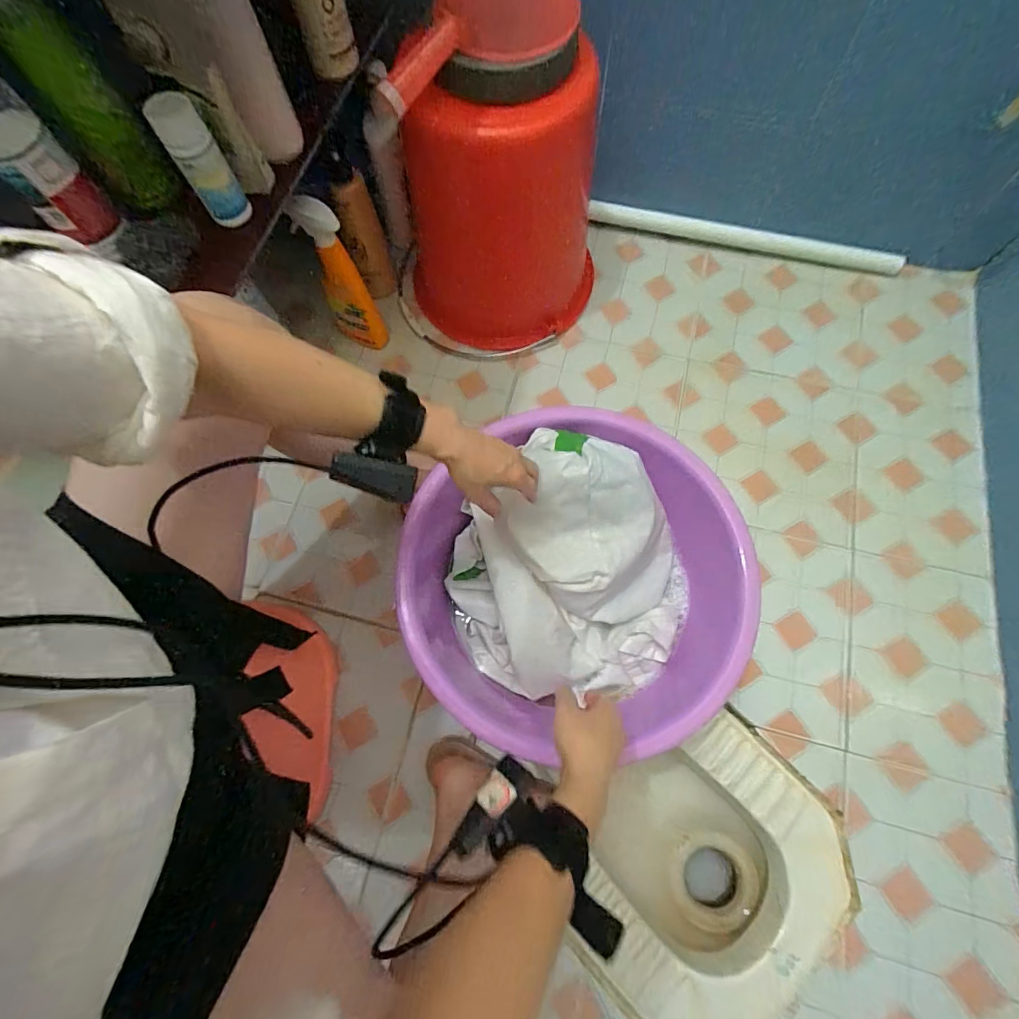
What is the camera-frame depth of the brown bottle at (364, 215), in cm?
82.6
